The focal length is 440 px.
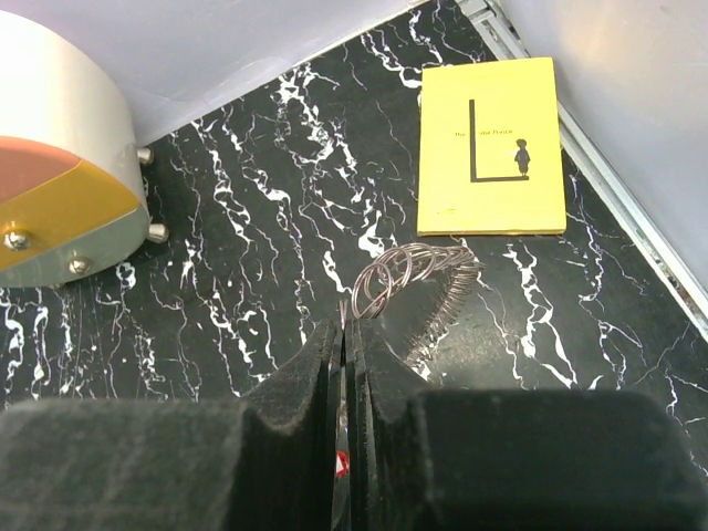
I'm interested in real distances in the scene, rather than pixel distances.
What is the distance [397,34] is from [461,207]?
0.902 feet

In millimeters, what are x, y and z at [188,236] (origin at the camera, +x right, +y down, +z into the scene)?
(-210, -42, 548)

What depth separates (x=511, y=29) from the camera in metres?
0.541

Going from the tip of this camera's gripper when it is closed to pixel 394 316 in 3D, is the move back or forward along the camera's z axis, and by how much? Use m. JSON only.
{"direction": "forward", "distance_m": 0.307}

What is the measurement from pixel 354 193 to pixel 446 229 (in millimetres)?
120

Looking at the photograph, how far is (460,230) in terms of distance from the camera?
0.460 m

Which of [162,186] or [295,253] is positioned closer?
[295,253]

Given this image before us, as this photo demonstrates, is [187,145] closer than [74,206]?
No

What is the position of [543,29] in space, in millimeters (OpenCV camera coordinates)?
(216, -275, 492)

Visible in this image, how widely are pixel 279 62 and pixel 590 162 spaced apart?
0.415m

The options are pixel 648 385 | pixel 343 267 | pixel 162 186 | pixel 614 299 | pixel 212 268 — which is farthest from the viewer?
pixel 162 186

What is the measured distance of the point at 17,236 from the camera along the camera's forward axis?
1.376ft

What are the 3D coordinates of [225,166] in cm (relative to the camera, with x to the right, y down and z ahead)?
(-17.0, -13.5, 57.0)

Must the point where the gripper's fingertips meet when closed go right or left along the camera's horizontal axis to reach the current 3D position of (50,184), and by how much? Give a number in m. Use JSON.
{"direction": "left", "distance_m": 0.268}

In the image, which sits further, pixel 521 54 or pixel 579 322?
pixel 521 54

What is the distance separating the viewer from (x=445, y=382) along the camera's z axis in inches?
16.80

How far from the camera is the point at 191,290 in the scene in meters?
0.522

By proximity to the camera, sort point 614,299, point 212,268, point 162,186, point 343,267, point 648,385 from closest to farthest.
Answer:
point 648,385
point 614,299
point 343,267
point 212,268
point 162,186

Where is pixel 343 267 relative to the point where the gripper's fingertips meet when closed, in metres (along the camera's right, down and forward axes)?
(-0.005, -0.020, 0.339)

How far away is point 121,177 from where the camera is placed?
0.432 meters

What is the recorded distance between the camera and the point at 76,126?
40.2 centimetres

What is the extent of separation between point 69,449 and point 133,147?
0.549 m

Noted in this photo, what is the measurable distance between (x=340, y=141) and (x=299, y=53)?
155mm

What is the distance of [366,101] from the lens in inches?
21.73

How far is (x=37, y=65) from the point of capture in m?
0.403

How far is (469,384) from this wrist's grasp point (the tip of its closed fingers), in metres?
0.312

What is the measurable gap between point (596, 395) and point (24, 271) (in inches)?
23.44
